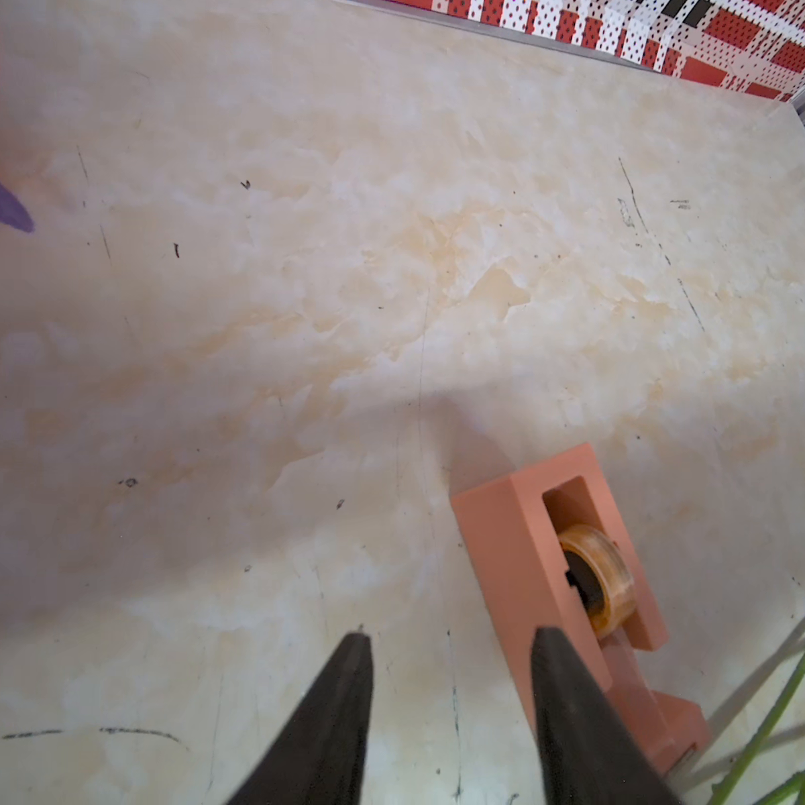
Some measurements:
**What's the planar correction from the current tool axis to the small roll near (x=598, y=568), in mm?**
right 53, then down 38

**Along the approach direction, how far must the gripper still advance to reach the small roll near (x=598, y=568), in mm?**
58

